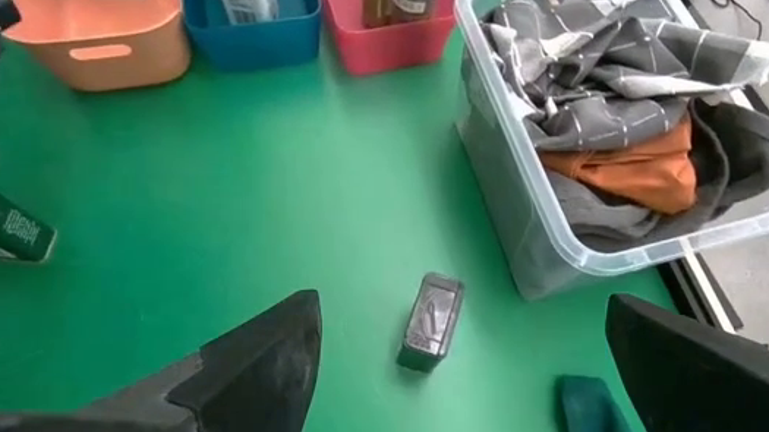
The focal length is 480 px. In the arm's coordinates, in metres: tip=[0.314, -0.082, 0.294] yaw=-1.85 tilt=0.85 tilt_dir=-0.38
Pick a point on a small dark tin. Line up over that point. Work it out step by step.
Small dark tin: at (431, 319)
Where the gripper would land: (393, 429)
Error right in the image ≈ 0.019 m
Error up in the image ≈ 0.064 m
Image right, in the arm's axes = (cos(yaw), sin(yaw)) = (cos(-1.85), sin(-1.85)) = (-0.276, -0.961)
Image up, in the arm's axes = (-sin(yaw), cos(yaw)) = (0.961, -0.276)
Move = error right × image right + error up × image up = 0.019 × (-0.276, -0.961) + 0.064 × (0.961, -0.276) = (0.056, -0.036) m
Goal = tip + move = (0.314, -0.082) + (0.056, -0.036) = (0.370, -0.118) m
Distance to move = √(0.056² + (-0.036)²) = 0.067 m
Lined up before moving (within 0.02 m)? 0.067 ≥ 0.02, so no
